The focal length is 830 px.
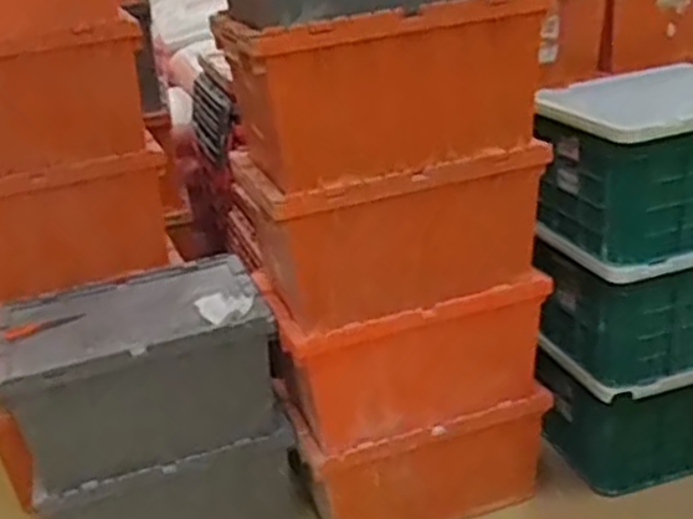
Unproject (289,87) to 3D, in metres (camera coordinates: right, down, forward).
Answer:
(-0.107, -0.325, 1.592)

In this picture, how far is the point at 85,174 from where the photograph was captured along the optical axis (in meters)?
2.005

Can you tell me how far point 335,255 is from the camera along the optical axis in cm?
172.8

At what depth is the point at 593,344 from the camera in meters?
2.112

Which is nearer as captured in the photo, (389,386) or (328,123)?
(328,123)

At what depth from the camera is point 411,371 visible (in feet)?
6.316

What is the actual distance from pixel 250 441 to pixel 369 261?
23.18 inches

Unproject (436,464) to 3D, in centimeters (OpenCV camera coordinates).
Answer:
(22.5, 51.3, 205.9)

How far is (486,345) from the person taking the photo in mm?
1992

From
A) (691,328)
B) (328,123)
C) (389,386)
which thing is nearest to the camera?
(328,123)

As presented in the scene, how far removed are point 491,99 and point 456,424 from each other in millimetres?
788

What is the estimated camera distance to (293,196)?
165.2 centimetres

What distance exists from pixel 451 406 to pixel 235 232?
1009 millimetres

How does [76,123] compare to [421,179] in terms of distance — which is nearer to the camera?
[421,179]

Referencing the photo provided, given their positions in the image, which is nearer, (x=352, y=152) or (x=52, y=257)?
(x=352, y=152)

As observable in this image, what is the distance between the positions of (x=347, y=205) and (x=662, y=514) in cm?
110.0

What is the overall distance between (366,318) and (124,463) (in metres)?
0.673

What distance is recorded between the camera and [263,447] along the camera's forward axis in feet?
6.765

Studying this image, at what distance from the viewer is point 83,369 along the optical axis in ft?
5.770

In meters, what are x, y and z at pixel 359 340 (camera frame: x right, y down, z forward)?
(0.029, 0.179, 1.822)

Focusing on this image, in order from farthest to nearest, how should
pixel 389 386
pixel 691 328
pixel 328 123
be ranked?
pixel 691 328 → pixel 389 386 → pixel 328 123

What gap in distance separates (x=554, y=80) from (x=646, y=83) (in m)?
0.243

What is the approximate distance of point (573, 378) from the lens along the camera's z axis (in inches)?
89.24
